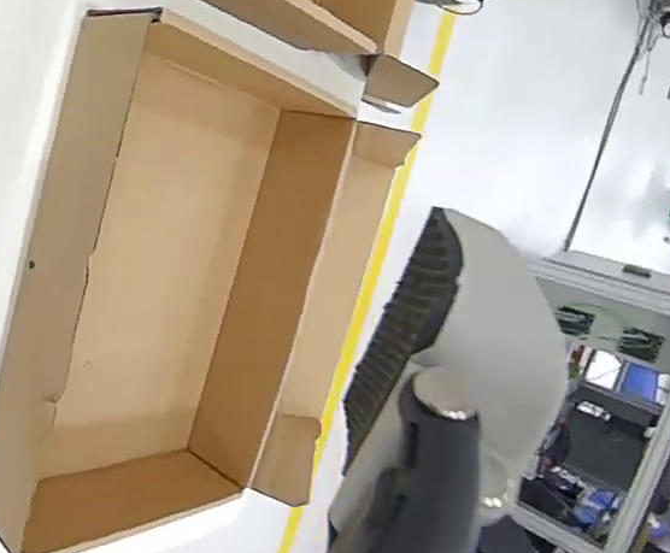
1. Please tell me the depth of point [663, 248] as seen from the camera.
230.1 inches
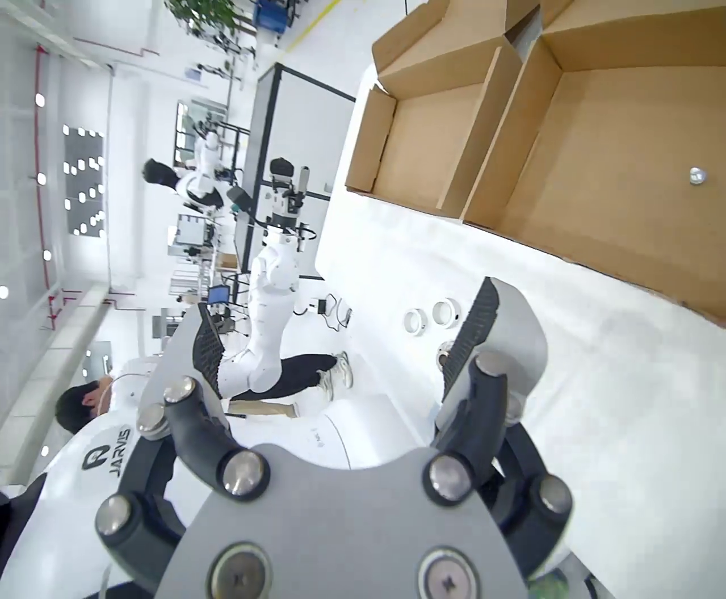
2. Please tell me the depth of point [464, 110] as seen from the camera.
16.8 inches
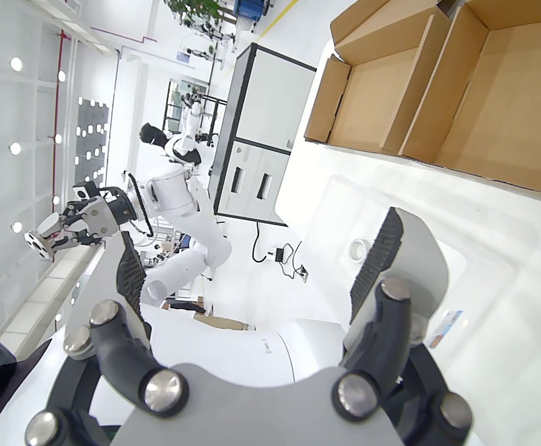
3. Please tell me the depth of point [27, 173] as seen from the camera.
171.7 inches
